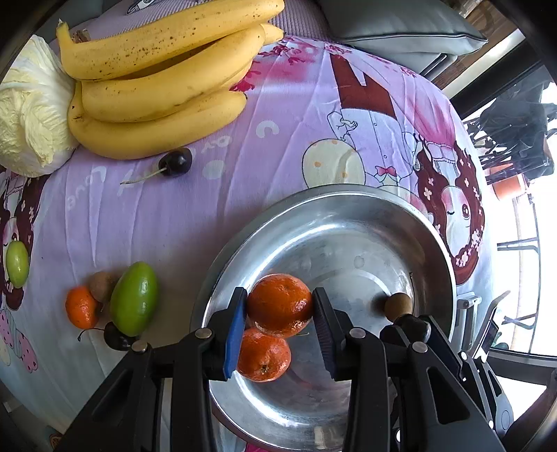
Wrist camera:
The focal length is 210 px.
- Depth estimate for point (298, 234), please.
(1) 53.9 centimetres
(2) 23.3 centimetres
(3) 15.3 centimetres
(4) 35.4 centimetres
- (3)
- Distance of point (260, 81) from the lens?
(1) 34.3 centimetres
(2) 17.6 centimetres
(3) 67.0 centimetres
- (2)
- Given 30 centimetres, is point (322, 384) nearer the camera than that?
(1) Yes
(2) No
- (1)
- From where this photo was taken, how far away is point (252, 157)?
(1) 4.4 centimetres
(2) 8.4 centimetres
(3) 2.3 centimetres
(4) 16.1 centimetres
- (4)
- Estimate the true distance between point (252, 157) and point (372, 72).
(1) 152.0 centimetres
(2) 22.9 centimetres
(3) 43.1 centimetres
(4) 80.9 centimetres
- (2)
